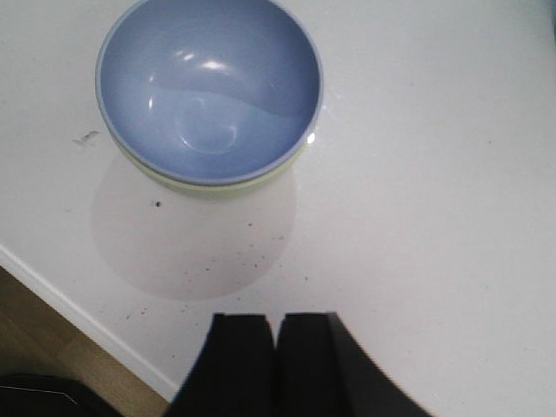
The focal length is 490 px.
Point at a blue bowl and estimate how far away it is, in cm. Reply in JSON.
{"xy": [210, 83], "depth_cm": 35.2}
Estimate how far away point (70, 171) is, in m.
0.347
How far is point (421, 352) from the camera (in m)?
0.313
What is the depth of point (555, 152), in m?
0.378
